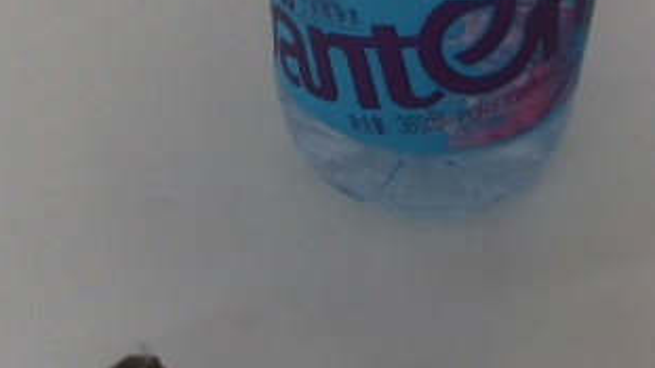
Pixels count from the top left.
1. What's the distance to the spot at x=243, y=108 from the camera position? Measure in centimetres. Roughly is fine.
23 centimetres
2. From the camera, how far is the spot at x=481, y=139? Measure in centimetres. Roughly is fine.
18 centimetres
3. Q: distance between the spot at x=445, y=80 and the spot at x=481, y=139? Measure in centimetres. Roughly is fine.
2 centimetres
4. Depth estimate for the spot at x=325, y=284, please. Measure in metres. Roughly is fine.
0.19 metres
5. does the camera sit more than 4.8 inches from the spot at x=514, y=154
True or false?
True
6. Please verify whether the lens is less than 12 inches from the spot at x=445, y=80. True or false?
True
